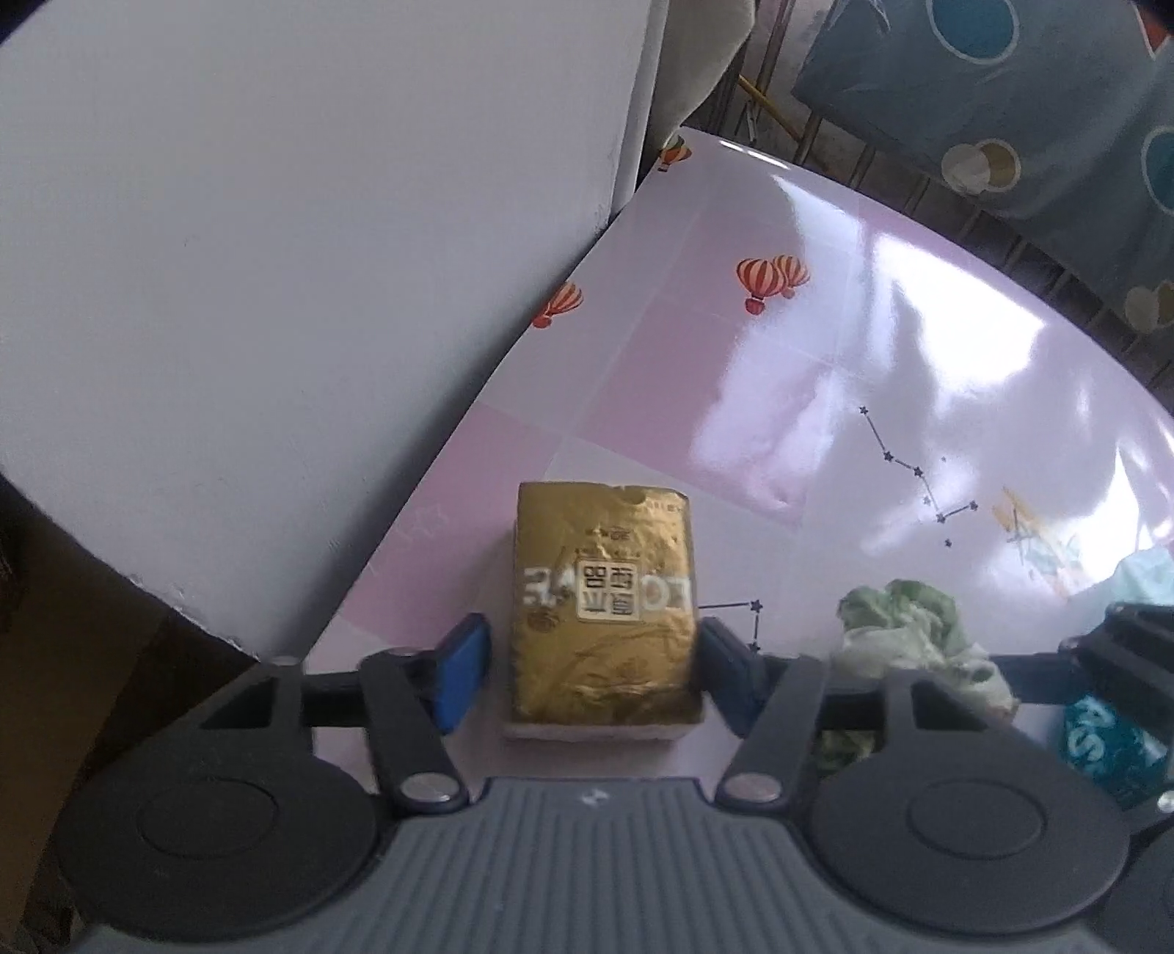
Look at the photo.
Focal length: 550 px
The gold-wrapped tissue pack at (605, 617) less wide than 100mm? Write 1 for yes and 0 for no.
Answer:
1
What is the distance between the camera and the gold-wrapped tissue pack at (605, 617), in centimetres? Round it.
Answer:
13cm.
